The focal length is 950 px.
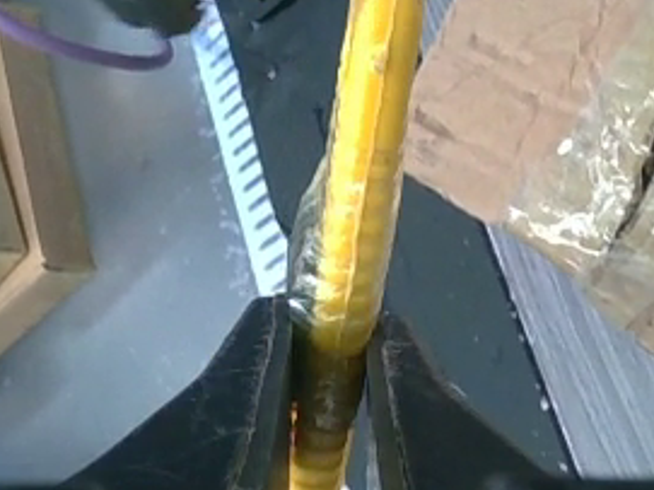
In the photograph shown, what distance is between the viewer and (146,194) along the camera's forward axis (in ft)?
1.773

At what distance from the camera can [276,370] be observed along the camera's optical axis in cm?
11.2

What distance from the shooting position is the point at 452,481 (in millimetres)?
79

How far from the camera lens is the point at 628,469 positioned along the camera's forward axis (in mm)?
334

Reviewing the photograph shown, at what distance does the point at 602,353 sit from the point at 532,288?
0.126 ft

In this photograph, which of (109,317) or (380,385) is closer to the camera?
(380,385)

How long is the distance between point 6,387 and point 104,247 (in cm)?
13.3

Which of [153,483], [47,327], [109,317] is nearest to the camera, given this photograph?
[153,483]

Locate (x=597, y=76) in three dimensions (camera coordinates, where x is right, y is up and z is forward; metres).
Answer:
(0.071, 0.044, 0.245)

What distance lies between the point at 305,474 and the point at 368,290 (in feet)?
0.090

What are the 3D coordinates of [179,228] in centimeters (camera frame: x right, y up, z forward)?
(-8.0, 0.9, 51.6)

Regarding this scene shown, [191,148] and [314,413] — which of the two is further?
[191,148]

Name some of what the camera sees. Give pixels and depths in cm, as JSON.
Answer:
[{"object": "knife", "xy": [358, 119], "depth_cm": 11.3}]

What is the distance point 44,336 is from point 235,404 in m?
0.525

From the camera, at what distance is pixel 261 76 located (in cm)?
48.1

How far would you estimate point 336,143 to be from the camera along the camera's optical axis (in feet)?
0.385

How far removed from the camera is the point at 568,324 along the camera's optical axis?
0.356 m

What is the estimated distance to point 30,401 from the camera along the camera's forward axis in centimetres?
60.1
